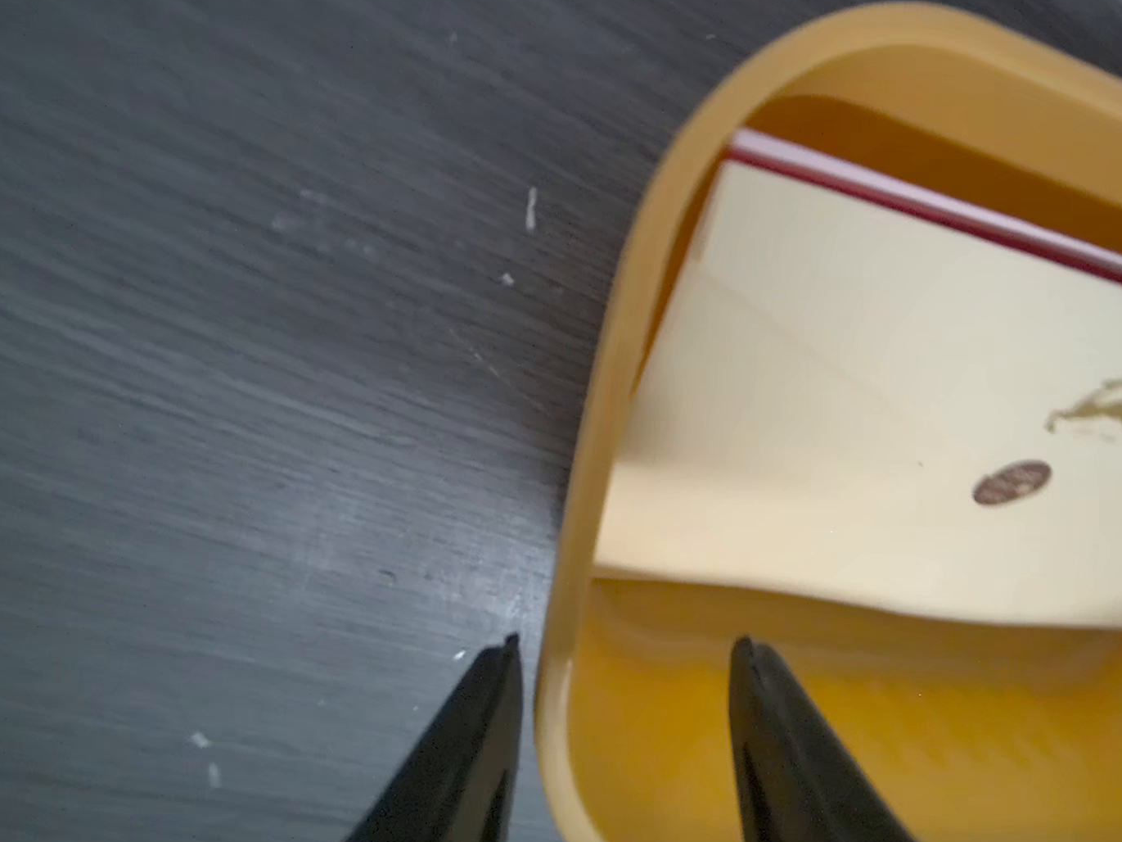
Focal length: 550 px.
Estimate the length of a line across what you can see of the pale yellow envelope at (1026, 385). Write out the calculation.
Physical size: about 10.9 cm
Edges: (947, 619), (1076, 241)
Size in pixels = sqrt((1076 - 947)^2 + (619 - 241)^2) = 399 px
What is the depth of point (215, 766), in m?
0.146
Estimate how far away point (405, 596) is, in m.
0.150
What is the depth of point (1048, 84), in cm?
9.3
